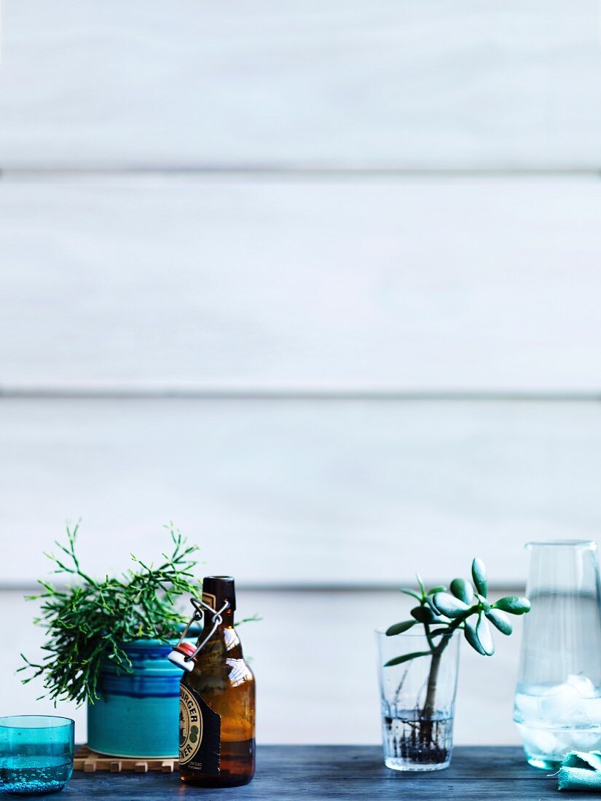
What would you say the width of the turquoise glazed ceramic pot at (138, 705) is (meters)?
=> 0.12 m.
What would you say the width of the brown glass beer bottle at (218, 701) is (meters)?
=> 0.07 m.
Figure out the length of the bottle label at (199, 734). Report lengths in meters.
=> 0.08 m.
